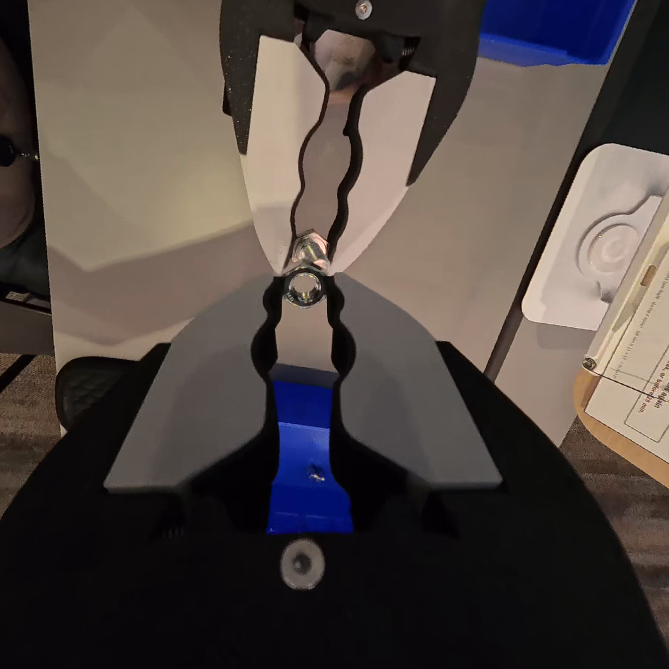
The estimated depth of the point at x=392, y=346 from the camera is 3.8 inches.
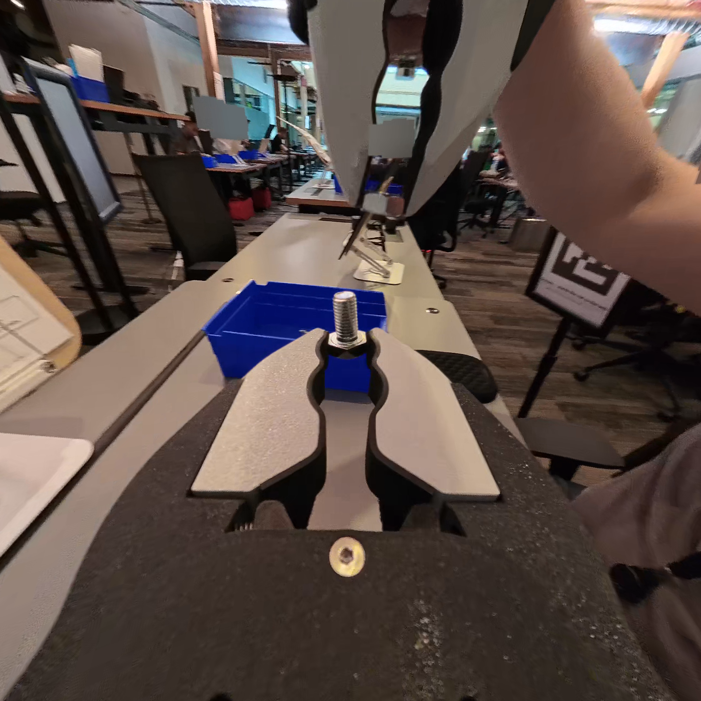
The estimated depth of the point at x=39, y=123 from the camera is 65.6 inches.
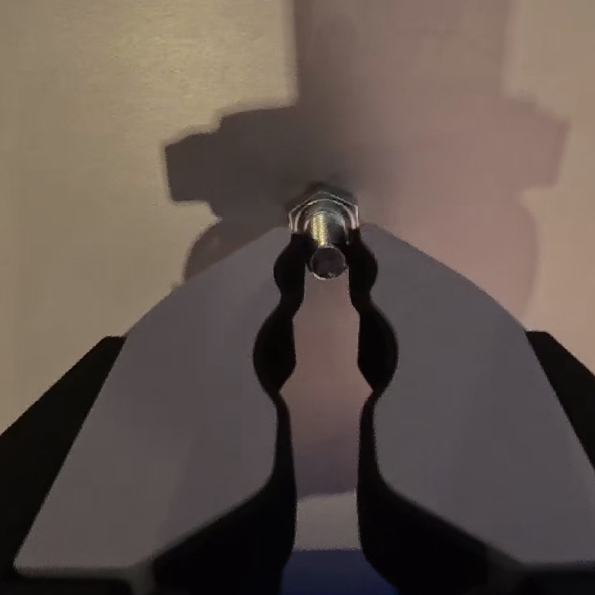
The estimated depth of the point at x=263, y=154 from the camera is 5.9 inches.
